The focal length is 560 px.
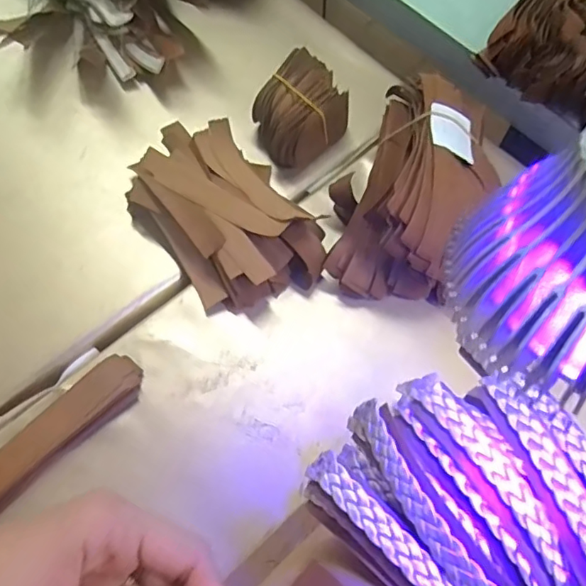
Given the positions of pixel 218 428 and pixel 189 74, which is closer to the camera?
pixel 218 428

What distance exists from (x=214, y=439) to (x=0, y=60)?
36.7 centimetres

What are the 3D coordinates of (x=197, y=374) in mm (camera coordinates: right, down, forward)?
(-63, 53, 369)

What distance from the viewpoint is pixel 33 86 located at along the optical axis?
1.532 feet

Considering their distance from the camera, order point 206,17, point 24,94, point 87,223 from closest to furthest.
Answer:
point 87,223, point 24,94, point 206,17

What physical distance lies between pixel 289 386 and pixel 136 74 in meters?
0.295

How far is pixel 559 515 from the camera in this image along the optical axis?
0.720 feet

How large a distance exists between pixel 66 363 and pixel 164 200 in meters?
0.128

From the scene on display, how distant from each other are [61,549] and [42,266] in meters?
0.253

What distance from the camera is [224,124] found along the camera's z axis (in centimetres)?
41.5

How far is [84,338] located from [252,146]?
0.660 ft

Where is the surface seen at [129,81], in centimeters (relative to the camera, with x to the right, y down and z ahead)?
(-13.7, -17.7, 47.0)

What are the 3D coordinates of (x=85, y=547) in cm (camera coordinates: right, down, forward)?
(-7.2, 8.9, 19.6)

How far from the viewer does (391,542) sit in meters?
0.227

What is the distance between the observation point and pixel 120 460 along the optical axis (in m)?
0.342

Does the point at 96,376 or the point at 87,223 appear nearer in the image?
the point at 96,376

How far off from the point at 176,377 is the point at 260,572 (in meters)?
0.128

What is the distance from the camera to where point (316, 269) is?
1.296ft

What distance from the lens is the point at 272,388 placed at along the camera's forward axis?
37.0 centimetres

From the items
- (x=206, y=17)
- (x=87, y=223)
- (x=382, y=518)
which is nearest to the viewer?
(x=382, y=518)

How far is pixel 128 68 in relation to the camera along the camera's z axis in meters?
0.472

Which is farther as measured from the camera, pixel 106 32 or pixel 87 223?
pixel 106 32

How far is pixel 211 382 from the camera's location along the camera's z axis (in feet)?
1.206
